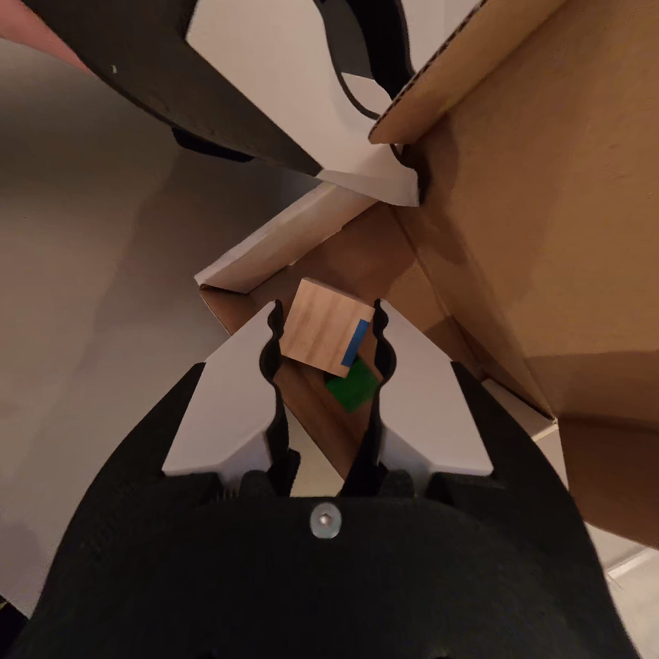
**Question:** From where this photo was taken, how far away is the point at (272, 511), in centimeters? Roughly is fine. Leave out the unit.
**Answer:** 5

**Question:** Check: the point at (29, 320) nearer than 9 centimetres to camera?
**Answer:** no

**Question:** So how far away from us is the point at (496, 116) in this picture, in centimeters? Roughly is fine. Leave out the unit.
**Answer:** 8

